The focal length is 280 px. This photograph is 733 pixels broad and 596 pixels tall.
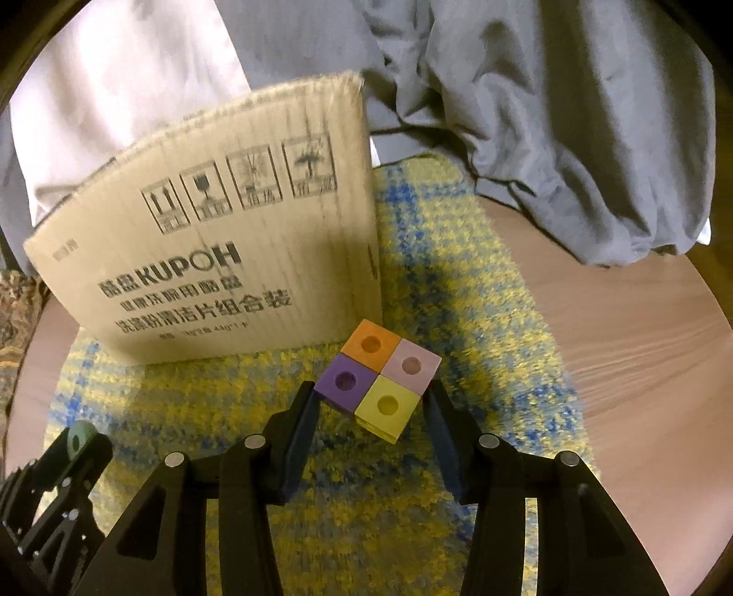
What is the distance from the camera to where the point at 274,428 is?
0.270 feet

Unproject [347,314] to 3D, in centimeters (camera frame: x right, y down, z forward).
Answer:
(-1.3, 0.0, 16.2)

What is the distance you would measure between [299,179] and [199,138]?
0.043 meters

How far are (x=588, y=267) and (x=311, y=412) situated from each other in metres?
0.295

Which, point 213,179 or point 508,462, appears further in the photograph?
point 213,179

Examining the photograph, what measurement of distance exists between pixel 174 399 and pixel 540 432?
250mm

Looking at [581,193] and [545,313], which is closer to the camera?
[545,313]

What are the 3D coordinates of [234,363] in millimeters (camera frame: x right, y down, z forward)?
(-97, 35, 184)

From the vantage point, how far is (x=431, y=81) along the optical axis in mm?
247

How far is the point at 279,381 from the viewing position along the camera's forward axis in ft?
0.572

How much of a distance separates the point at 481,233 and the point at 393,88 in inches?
8.40

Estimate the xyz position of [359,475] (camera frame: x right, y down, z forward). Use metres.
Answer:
(-0.006, 0.086, 0.134)

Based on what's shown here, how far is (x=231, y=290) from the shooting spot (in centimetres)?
13.3

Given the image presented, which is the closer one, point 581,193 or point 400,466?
point 400,466

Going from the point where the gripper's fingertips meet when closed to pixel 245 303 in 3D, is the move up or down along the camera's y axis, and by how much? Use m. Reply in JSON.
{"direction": "up", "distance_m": 0.043}

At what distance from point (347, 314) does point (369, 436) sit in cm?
7.1

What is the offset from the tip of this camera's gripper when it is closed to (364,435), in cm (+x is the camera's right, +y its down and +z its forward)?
(-0.4, 3.1, 2.0)

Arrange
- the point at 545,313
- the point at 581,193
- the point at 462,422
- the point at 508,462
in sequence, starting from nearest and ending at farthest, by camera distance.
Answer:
1. the point at 508,462
2. the point at 462,422
3. the point at 545,313
4. the point at 581,193

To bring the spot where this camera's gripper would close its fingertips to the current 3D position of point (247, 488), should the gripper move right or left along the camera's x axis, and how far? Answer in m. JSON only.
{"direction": "left", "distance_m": 0.031}

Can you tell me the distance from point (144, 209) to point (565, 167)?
0.394 meters

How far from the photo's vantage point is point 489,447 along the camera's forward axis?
0.070 metres

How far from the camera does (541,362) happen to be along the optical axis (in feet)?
0.539

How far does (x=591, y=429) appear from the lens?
0.134 metres

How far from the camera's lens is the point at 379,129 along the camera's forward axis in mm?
328

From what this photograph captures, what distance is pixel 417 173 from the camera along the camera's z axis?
0.344 meters

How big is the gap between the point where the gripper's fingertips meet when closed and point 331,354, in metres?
0.062

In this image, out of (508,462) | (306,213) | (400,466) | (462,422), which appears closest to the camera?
(508,462)
